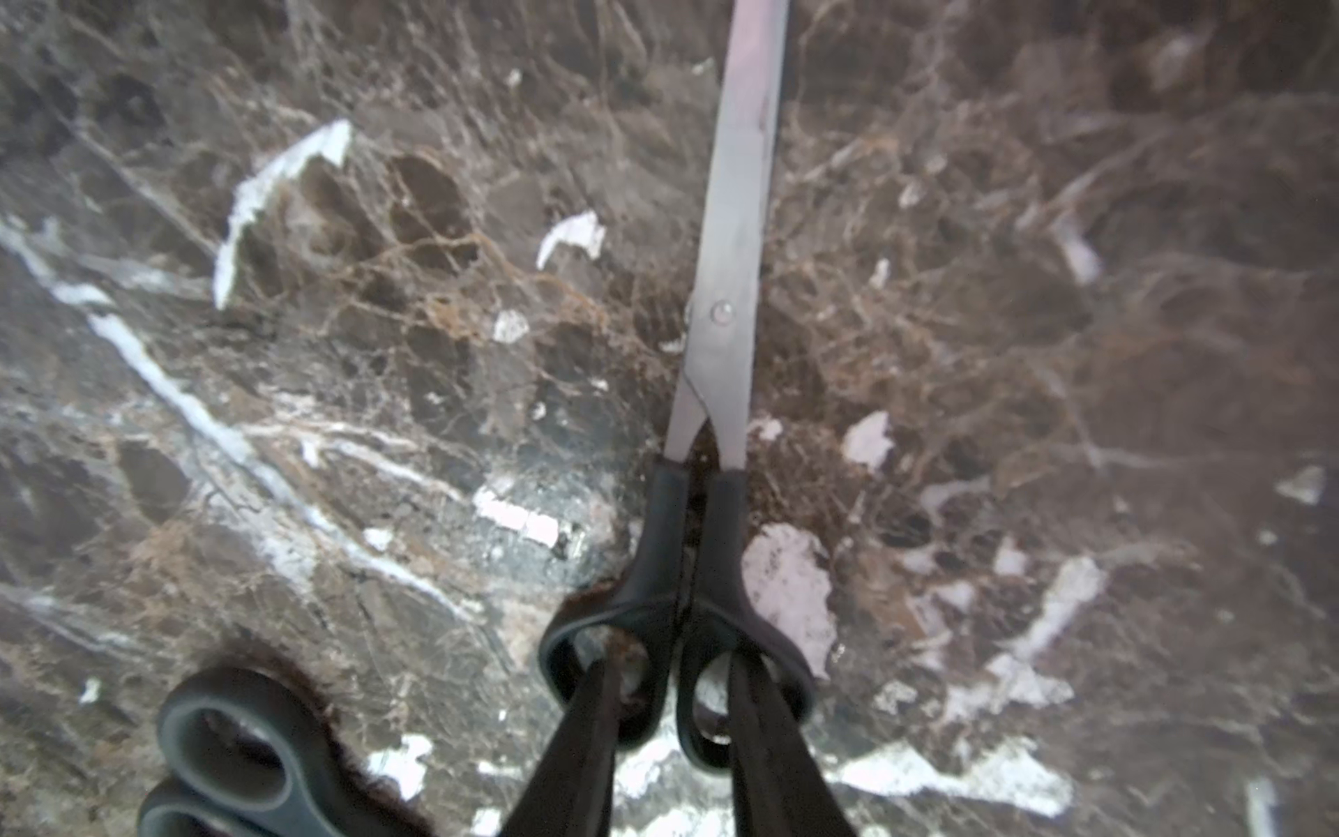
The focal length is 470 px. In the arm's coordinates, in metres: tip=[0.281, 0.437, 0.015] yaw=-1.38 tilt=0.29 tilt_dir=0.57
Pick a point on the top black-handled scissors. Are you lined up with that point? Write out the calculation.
Top black-handled scissors: pixel (704, 617)
Where the gripper would land: (666, 687)
Gap right in the picture ~ 0.007 m
Gap up in the picture ~ 0.019 m
Picture right, in the arm's axes = (cos(yaw), sin(yaw)) = (cos(-1.38), sin(-1.38)) = (0.190, -0.982)
Picture up, in the arm's axes = (-sin(yaw), cos(yaw)) = (0.982, 0.190)
Move = gap right * picture right + gap up * picture up = 0.007 * (0.190, -0.982) + 0.019 * (0.982, 0.190) = (0.020, -0.003) m
Target = tip + move = (0.281, 0.437) + (0.020, -0.003) = (0.301, 0.434) m
Length of the move = sqrt(0.020**2 + (-0.003)**2) = 0.02022 m
Lined up (within 0.02 m)? 0.02022 >= 0.02, so no
